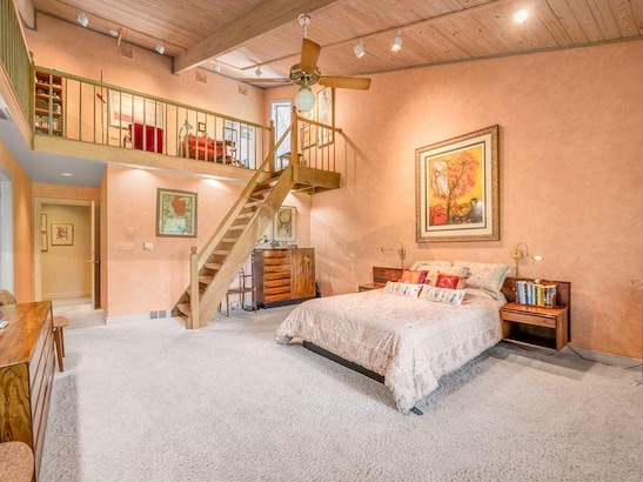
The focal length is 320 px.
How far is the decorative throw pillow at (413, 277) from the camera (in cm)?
438.7
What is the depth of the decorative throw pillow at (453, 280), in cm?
392.8
